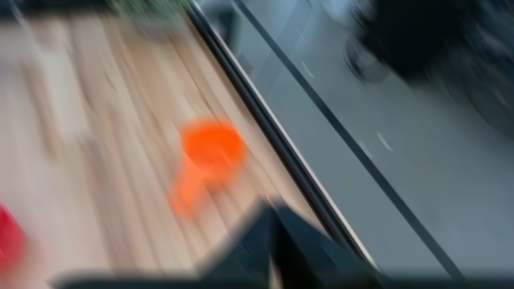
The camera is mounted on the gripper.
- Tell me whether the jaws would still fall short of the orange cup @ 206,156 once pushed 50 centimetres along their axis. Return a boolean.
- false
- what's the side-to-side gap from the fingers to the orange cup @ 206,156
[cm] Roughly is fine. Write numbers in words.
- left by seven centimetres
